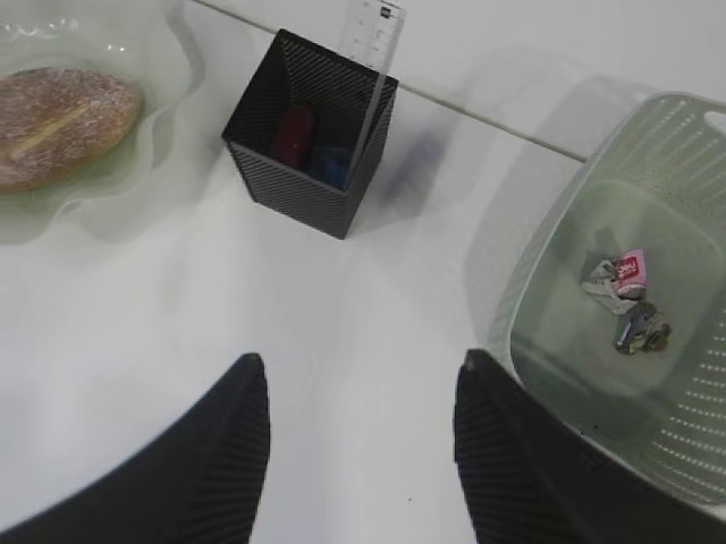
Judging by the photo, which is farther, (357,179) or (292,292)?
(292,292)

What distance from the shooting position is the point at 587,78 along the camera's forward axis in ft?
1.402

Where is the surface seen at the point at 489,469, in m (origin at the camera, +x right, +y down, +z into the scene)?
(0.021, 0.038, 0.096)

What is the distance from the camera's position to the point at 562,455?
7.8 cm

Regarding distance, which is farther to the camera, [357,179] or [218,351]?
[218,351]

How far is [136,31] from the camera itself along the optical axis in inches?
15.33

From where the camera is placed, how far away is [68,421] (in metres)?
0.353

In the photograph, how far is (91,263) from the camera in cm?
37.5

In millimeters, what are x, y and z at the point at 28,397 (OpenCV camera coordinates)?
(-213, 93, 355)

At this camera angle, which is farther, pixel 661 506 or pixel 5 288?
pixel 5 288

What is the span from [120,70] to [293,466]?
301 millimetres

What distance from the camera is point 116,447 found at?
13.83 inches

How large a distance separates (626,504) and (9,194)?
394 millimetres

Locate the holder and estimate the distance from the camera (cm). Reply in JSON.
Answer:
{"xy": [306, 147], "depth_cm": 36.5}

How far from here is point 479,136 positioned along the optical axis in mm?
412

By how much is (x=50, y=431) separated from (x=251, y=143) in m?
0.221

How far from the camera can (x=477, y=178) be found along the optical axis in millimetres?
404

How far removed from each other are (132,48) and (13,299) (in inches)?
7.51
